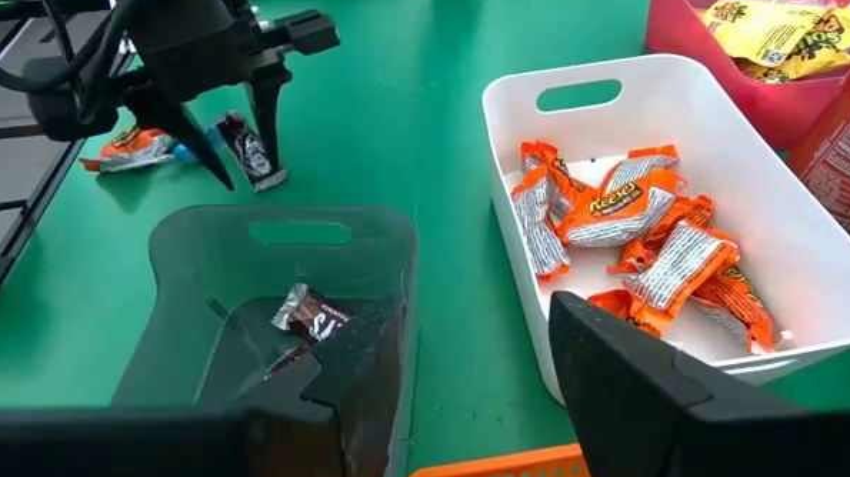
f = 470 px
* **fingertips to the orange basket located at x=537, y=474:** 113 millimeters
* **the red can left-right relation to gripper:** right
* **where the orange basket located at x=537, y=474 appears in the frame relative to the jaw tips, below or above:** below
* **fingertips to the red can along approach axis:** 130 millimeters
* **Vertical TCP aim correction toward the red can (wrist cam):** up
